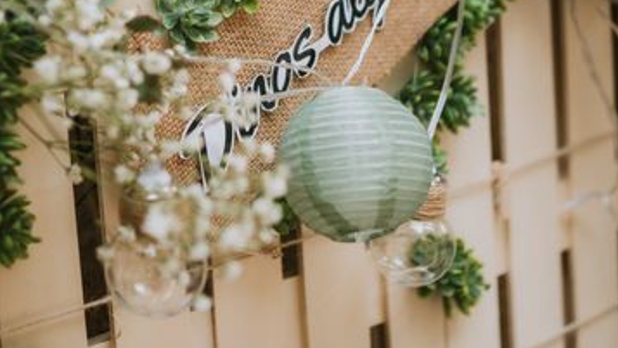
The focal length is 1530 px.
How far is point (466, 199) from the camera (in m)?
1.005
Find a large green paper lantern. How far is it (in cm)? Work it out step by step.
Position in the image: (355, 163)
Endpoints: (340, 87), (373, 238)
Apparent span = √((373 - 340)² + (238 - 87)²) = 155 px
True span ≈ 8.0 cm
Depth = focal length × true span / apparent span = 1530 × 8.0 / 155 = 79.0 cm
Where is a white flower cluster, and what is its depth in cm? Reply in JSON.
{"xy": [135, 125], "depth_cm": 75.4}
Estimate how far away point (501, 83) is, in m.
1.041
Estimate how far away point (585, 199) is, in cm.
110.6
